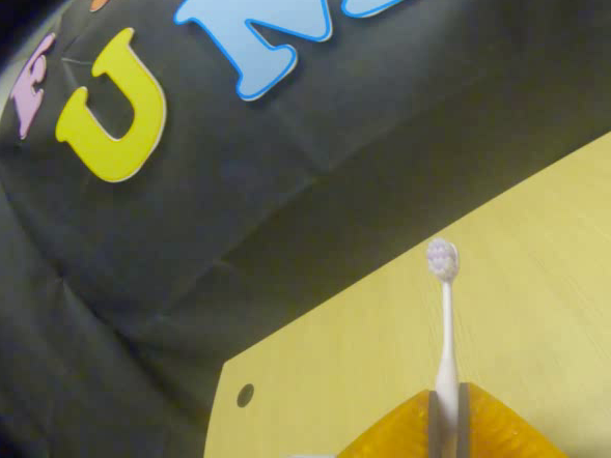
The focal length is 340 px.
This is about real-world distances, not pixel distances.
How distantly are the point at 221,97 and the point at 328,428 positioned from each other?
513mm

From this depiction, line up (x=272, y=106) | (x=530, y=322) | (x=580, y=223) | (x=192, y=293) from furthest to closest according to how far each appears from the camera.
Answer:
(x=192, y=293) → (x=272, y=106) → (x=580, y=223) → (x=530, y=322)

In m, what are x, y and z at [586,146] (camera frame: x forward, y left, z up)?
(0.381, -0.404, 0.169)

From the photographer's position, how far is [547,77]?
348 mm

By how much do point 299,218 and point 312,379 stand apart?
0.923 ft

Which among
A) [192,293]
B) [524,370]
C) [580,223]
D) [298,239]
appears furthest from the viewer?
[192,293]

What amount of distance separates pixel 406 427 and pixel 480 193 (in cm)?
45.6

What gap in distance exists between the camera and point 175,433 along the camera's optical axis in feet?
2.63

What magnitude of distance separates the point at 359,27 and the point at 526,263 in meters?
0.39

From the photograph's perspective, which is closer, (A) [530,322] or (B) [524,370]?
(B) [524,370]

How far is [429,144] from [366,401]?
38.0 cm

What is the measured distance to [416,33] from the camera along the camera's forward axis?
360 millimetres

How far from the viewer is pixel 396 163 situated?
468mm

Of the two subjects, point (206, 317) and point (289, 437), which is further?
point (206, 317)

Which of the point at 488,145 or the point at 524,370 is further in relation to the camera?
the point at 488,145

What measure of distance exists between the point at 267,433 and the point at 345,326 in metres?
0.21

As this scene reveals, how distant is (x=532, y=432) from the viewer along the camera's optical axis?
0.07 m

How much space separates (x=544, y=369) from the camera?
196 mm

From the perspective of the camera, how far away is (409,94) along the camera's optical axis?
16.15 inches

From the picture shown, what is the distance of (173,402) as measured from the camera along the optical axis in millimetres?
798

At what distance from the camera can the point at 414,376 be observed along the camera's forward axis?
290 mm

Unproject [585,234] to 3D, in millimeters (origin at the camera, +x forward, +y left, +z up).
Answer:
(269, -285, 5)

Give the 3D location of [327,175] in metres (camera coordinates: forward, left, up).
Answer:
(0.504, -0.029, 0.089)
